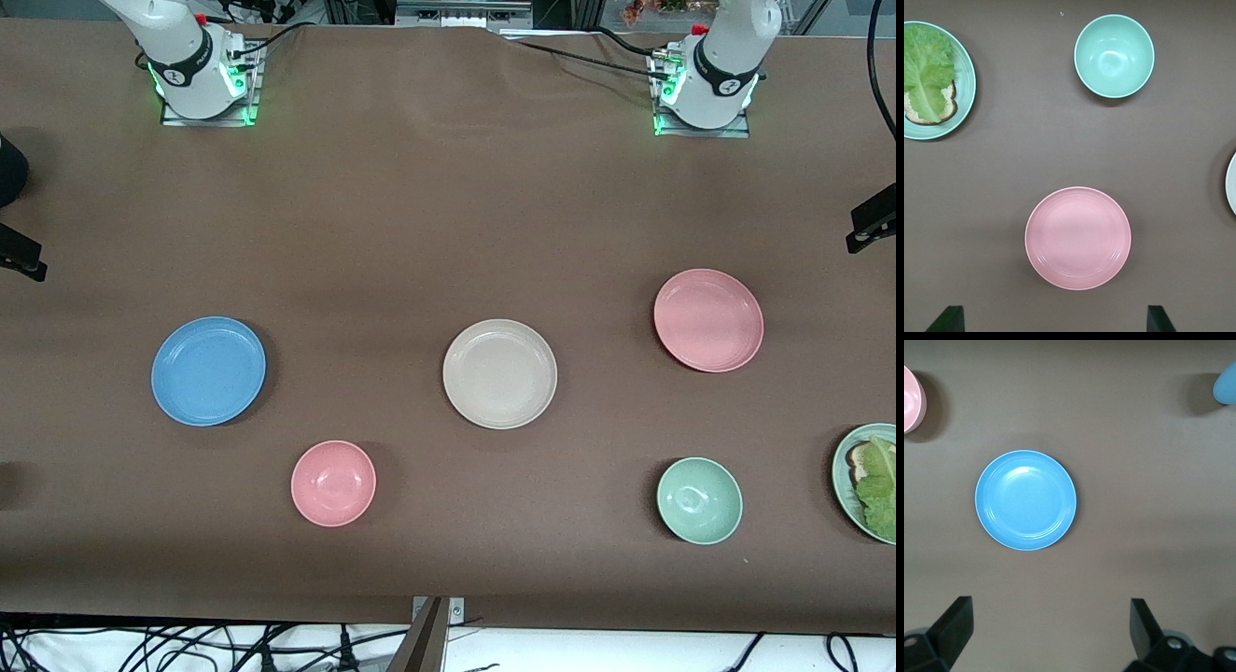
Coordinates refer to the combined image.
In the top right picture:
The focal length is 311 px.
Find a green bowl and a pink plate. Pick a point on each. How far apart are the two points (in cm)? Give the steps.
Green bowl: pixel (1114, 56), depth ≈ 55.0 cm
Pink plate: pixel (1078, 237), depth ≈ 59.8 cm
Offset in the image plane ≈ 33.4 cm
Depth offset = 59.8 − 55.0 = 4.8 cm
Distance = √(offset in the image plane² + depth offset²) = √(33.4² + 4.8²) = 33.7 cm
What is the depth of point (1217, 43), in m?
0.565
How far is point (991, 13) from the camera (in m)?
0.548
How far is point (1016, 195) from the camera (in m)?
0.589
